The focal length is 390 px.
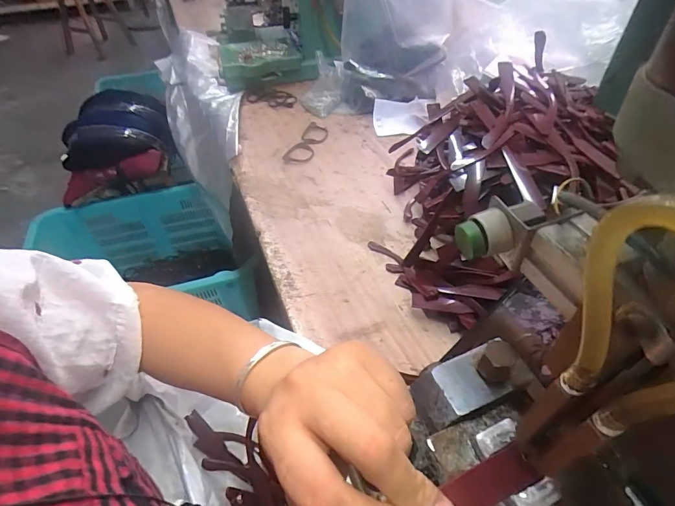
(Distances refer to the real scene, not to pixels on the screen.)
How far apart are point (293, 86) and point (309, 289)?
24.07 inches

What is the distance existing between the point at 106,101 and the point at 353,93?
997mm

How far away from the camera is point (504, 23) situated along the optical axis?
705 mm

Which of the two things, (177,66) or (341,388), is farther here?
(177,66)

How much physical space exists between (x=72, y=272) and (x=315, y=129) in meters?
0.59

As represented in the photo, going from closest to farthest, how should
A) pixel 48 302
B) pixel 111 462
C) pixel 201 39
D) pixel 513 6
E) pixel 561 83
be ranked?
1. pixel 111 462
2. pixel 48 302
3. pixel 561 83
4. pixel 513 6
5. pixel 201 39

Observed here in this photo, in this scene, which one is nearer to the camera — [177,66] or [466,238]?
[466,238]

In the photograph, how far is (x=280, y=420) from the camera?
0.18 metres

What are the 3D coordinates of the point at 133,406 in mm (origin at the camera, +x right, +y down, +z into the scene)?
(-210, 159, 401)

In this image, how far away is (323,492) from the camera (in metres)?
0.15

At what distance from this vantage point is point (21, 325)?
0.24 m

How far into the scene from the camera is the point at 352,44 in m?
0.91

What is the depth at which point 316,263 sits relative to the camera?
21.40 inches

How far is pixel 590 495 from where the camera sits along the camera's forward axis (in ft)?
0.64

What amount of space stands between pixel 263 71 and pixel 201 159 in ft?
1.39

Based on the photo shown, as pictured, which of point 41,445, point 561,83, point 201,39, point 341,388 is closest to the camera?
point 341,388

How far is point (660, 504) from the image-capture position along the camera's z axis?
29.7 cm

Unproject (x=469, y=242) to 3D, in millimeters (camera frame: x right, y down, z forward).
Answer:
(66, -5, 193)

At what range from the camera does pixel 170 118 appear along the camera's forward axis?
50.01 inches

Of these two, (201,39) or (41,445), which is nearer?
(41,445)

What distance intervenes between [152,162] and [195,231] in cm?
31.2

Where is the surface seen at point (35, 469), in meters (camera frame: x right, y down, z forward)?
(-0.164, 0.117, 0.210)

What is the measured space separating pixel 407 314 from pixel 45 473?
370mm
